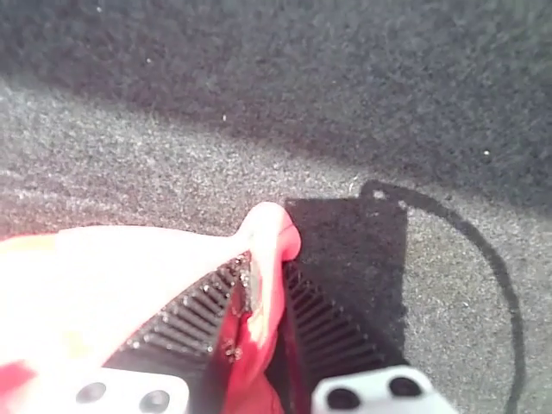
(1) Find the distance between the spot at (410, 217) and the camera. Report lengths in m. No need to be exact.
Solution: Relative to the camera, the spot at (410, 217) sits at a depth of 0.13 meters.
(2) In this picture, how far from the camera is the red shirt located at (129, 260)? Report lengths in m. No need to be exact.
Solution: In camera coordinates, the red shirt located at (129, 260) has a depth of 0.13 meters.
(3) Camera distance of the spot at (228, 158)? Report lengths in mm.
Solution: The camera sees the spot at (228, 158) at a depth of 127 millimeters.
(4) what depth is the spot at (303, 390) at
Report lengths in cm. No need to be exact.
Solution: The depth of the spot at (303, 390) is 8 centimeters.
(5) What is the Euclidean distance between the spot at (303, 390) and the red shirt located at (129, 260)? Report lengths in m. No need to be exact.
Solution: The distance separating the spot at (303, 390) and the red shirt located at (129, 260) is roughly 0.07 meters.
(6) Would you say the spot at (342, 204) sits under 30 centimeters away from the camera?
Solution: Yes.
